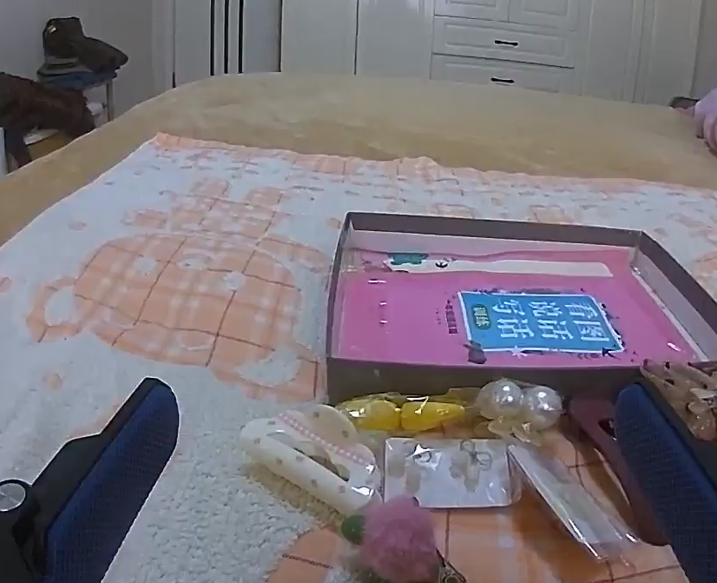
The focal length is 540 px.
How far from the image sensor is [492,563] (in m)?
0.216

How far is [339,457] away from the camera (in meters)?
0.246

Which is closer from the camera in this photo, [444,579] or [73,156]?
[444,579]

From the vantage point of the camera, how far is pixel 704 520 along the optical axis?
0.067 m

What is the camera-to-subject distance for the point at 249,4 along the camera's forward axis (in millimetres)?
2913

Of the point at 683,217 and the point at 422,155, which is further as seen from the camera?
the point at 422,155

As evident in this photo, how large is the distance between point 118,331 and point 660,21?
3.102 metres

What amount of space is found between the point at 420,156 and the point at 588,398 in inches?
20.74

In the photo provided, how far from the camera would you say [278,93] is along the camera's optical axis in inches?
51.96

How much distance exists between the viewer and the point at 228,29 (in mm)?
3012

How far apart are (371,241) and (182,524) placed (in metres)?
0.327

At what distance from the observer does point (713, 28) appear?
220.9 centimetres

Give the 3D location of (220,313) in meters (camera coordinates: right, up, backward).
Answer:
(-0.104, -0.017, -0.397)

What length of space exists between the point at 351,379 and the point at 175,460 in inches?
4.28

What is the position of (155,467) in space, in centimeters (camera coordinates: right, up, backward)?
(-4.0, -3.6, -9.7)

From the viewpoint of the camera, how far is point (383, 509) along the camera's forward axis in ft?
0.696

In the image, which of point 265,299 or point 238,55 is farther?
point 238,55
